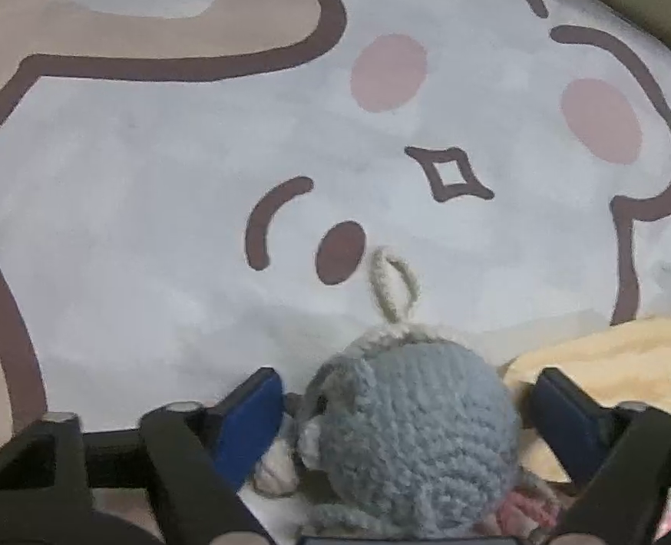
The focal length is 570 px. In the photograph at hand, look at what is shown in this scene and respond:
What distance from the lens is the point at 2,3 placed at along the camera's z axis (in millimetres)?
194

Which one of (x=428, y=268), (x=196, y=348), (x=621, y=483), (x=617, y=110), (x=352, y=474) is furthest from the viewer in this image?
(x=617, y=110)

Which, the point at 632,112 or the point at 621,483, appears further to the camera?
the point at 632,112

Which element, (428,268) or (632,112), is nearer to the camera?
(428,268)

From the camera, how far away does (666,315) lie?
0.21 meters

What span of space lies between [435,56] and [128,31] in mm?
128

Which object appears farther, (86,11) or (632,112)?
(632,112)

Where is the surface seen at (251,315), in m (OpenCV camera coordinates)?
(-0.026, 0.013, 0.174)

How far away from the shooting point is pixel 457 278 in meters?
0.20

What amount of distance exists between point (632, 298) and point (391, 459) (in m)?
0.15

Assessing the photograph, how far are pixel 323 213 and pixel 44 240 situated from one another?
0.307ft

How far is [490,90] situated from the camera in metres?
0.23

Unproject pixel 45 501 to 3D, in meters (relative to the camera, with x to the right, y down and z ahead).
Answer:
(-0.041, 0.032, 0.068)

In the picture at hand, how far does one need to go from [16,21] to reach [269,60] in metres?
0.11

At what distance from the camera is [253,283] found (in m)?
0.18

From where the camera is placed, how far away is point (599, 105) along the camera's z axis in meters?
0.24

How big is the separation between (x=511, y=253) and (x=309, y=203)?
7.6 cm

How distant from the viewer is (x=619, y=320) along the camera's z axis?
0.20 meters

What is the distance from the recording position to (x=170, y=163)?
18.6 cm

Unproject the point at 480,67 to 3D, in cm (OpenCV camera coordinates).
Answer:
(6.2, -9.0, 23.4)

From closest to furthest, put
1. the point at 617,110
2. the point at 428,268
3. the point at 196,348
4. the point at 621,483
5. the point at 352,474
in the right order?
the point at 621,483
the point at 352,474
the point at 196,348
the point at 428,268
the point at 617,110

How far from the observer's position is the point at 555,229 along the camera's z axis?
21.2 cm

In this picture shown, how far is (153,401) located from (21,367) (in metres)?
0.04
